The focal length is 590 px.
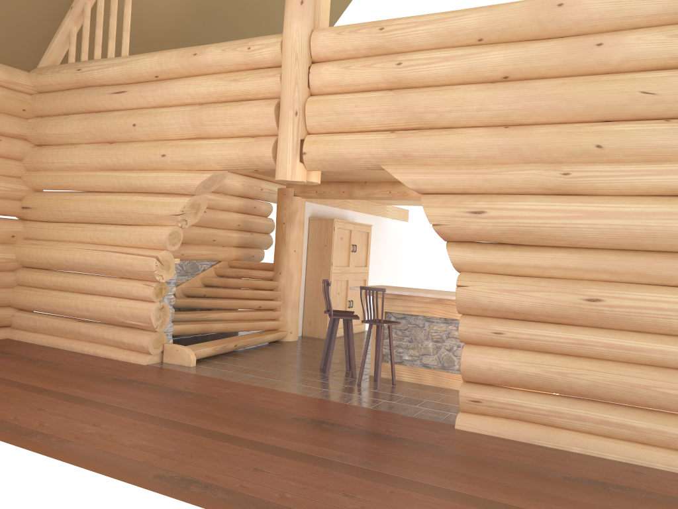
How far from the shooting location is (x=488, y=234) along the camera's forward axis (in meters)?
6.09

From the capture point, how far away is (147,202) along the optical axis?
8476 millimetres

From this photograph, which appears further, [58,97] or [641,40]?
[58,97]

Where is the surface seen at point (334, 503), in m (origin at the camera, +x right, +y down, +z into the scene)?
(-0.03, 1.75, 4.12)

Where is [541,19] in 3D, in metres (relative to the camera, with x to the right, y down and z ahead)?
(2.06, -2.38, 5.95)

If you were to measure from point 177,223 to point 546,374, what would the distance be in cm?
525

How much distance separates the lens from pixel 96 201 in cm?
891

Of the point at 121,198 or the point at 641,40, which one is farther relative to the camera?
the point at 121,198

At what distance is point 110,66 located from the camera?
8818 mm

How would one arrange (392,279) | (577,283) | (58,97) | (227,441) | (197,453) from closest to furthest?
(197,453), (227,441), (577,283), (58,97), (392,279)

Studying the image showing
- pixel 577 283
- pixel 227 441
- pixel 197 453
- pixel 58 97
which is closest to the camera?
pixel 197 453

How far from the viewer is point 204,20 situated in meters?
11.3

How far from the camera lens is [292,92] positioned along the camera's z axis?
717 centimetres

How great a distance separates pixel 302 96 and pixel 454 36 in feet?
6.36

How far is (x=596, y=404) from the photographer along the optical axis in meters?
5.65

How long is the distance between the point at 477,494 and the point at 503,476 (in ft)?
1.66

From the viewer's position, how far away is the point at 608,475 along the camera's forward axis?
5010 mm

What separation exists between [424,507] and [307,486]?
2.85 ft

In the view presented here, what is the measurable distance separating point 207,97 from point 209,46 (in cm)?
70

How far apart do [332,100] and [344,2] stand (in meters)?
7.80

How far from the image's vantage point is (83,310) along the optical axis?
8.89 meters

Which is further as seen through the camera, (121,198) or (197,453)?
(121,198)

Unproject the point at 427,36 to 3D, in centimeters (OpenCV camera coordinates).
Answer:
(98, -243, 653)
